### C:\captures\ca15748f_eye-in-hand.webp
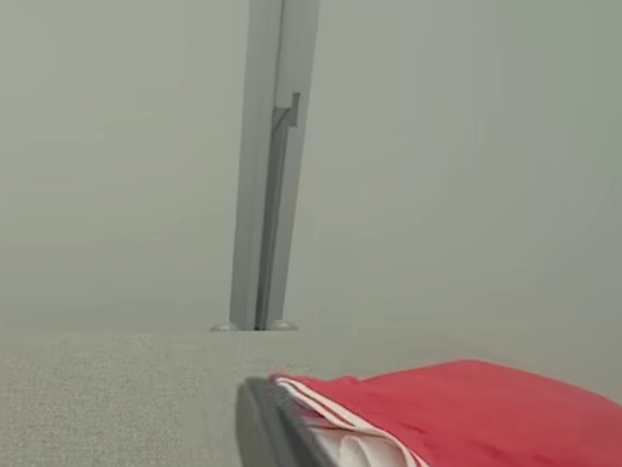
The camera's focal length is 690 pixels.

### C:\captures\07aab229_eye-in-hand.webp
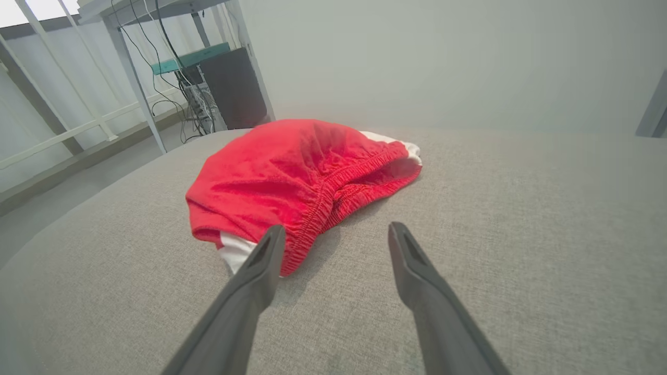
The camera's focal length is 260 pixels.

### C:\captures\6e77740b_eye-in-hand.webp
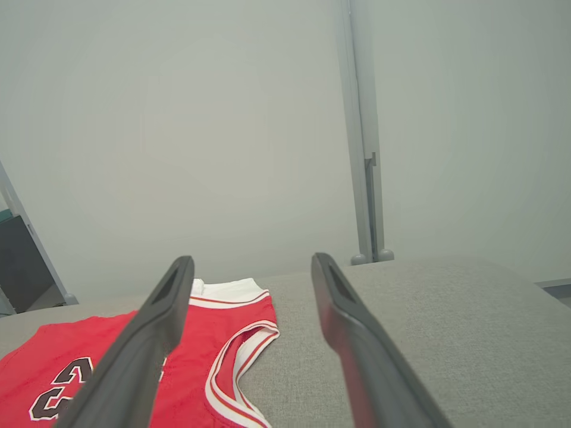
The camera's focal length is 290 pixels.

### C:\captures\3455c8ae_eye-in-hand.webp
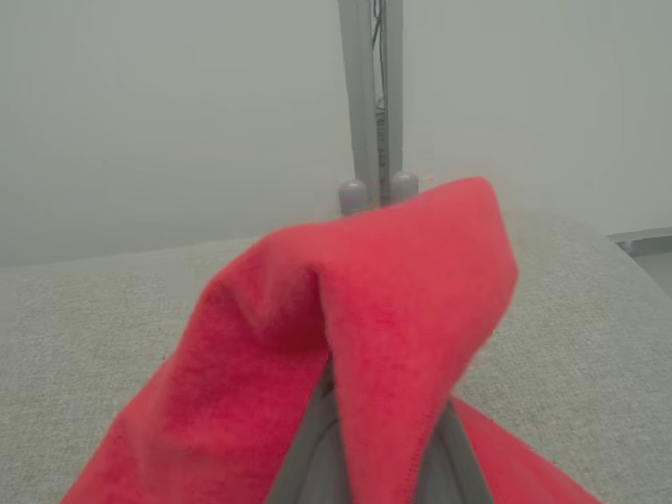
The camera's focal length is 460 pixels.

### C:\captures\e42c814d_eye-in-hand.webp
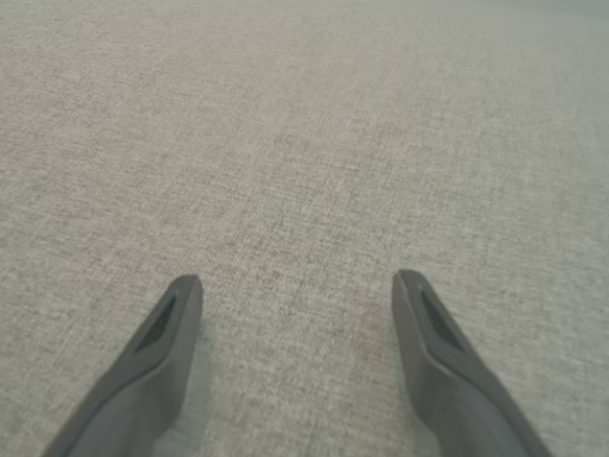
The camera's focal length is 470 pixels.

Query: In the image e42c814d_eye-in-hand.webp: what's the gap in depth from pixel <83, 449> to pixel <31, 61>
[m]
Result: 0.134
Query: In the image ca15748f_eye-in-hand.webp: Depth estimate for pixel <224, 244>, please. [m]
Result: 0.816
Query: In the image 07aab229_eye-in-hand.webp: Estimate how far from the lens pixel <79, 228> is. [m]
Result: 0.363
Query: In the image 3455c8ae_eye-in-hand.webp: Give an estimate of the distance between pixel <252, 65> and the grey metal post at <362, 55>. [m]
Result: 0.124
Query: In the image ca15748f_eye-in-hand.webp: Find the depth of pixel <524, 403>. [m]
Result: 0.401
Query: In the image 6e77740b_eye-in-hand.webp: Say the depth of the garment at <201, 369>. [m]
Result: 0.323
